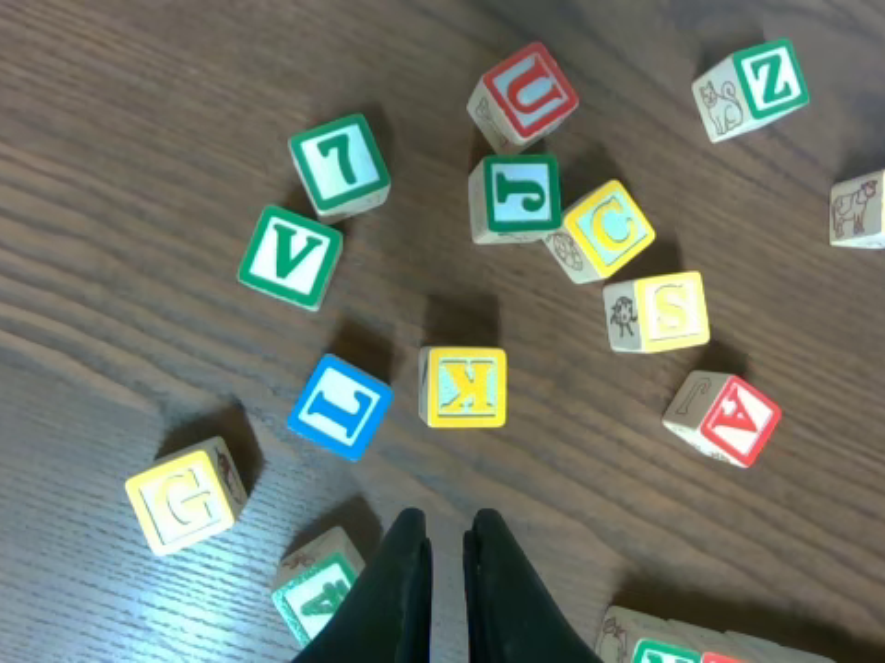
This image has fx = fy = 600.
Can you estimate how wide the yellow cube @ (461, 371) actually is? Tell me briefly.
=> I'd estimate 3.3 cm.
Looking at the picture, what's the actual width of the green-framed cube @ (294, 251)? Tell me briefly.
=> I'd say 3.0 cm.
Camera distance of the yellow cube @ (461, 371)? Tell me briefly.
=> Estimated at 22.7 cm.
